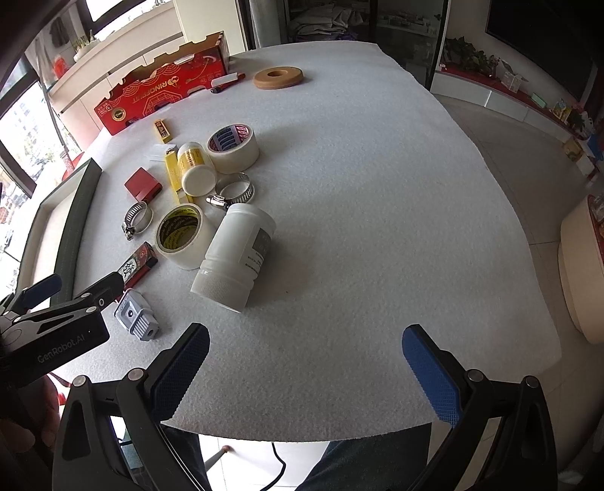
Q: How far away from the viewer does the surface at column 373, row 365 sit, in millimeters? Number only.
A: 141
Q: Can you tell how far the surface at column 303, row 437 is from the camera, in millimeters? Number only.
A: 121
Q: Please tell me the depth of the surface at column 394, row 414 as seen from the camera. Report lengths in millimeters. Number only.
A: 124
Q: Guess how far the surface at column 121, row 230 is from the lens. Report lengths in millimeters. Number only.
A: 206
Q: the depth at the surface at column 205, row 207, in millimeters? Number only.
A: 206
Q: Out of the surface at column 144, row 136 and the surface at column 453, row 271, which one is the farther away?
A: surface at column 144, row 136
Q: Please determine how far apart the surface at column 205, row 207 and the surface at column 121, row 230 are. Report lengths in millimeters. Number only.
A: 117
